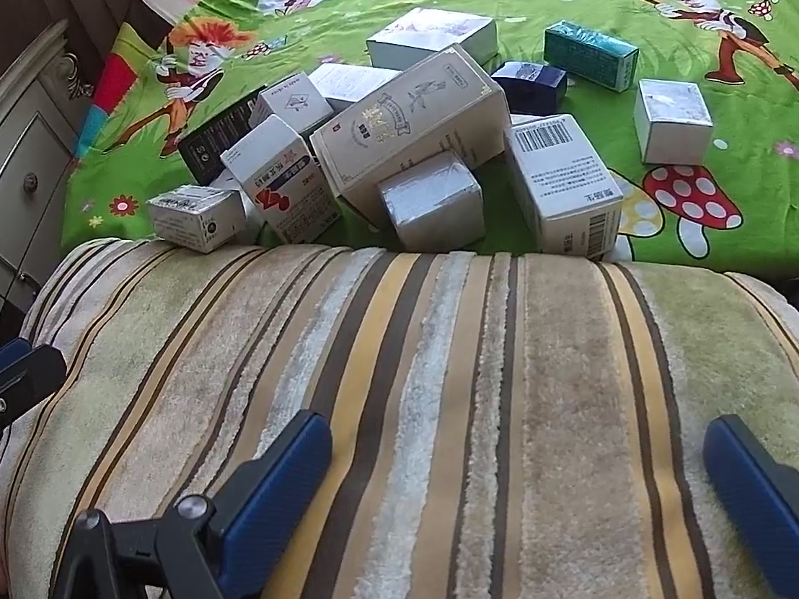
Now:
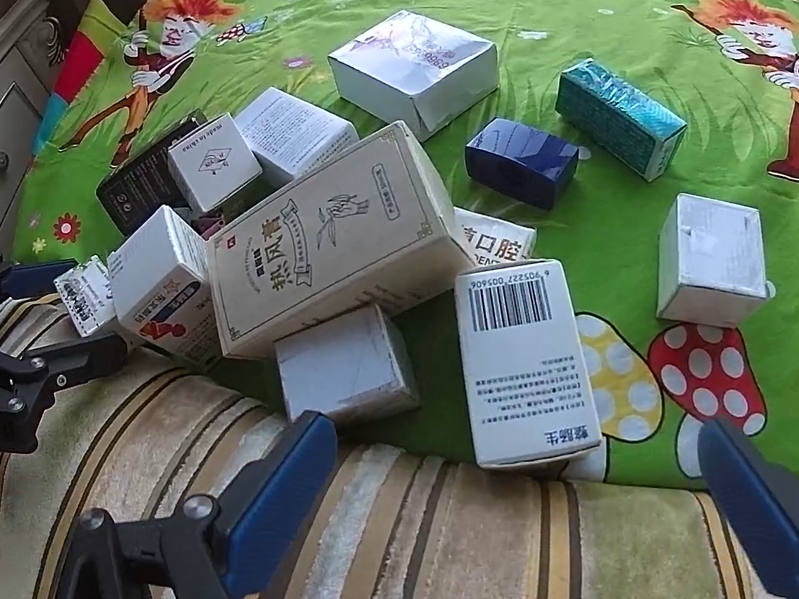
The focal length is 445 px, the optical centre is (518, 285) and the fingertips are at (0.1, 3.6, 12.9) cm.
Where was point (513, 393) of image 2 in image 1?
[558, 178]
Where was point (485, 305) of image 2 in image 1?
[528, 139]
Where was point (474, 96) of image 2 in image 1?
[483, 58]
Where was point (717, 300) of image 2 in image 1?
[680, 134]
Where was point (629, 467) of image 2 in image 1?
[649, 252]
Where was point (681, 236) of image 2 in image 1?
[646, 100]
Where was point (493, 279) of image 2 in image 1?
[530, 126]
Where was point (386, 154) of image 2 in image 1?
[451, 58]
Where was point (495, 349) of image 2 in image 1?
[539, 159]
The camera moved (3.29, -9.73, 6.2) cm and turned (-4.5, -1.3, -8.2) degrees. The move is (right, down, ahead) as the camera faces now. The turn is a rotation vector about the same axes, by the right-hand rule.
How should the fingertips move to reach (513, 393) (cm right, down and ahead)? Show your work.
Match in image 1: (558, 178)
Lens distortion: small
Without the rotation = (558, 178) rotated by (4.5, 1.3, 8.2) degrees = (587, 148)
Shift in y = 148 − 393 = -245 px
Pixels from centre = 148 − 285 = -137 px
Depth = (focal length × move down − pixels from centre × move ahead) ÷ shift = (445 × (-9.73) − (-137) × 6.2) ÷ (-245) = (-4329.85 − (-849.4)) ÷ (-245) = -3480.45 ÷ (-245) = 14.2 cm
Right of the camera = (x − centre x) × depth ÷ focal length = (513 − 518) × 14.2 ÷ 445 = -0.2 cm
Down from the camera = (y − centre y) × depth ÷ focal length = (393 − 285) × 14.2 ÷ 445 = 3.4 cm
Offset = (right, down, depth) − fingertips = (-0.2, 3.4, 14.2) − (0.1, 3.6, 12.9) = (-0.3, -0.2, 1.3) cm
Would closing now pinch that exact spot? maybe
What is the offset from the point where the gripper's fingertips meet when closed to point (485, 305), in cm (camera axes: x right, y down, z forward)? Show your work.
Match in image 1: (528, 139)
Lens distortion: small
Without the rotation = (528, 139) rotated by (4.5, 1.3, 8.2) degrees = (562, 103)
Shift in y = 103 − 305 = -202 px
Pixels from centre = 103 − 285 = -182 px
Depth = (focal length × move down − pixels from centre × move ahead) ÷ shift = (445 × (-9.73) − (-182) × 6.2) ÷ (-202) = (-4329.85 − (-1128.4)) ÷ (-202) = -3201.45 ÷ (-202) = 15.8 cm
Right of the camera = (x − centre x) × depth ÷ focal length = (485 − 518) × 15.8 ÷ 445 = -1.2 cm
Down from the camera = (y − centre y) × depth ÷ focal length = (305 − 285) × 15.8 ÷ 445 = 0.7 cm
Offset = (right, down, depth) − fingertips = (-1.2, 0.7, 15.8) − (0.1, 3.6, 12.9) = (-1.3, -2.9, 2.9) cm
Would closing now pinch that exact spot? no
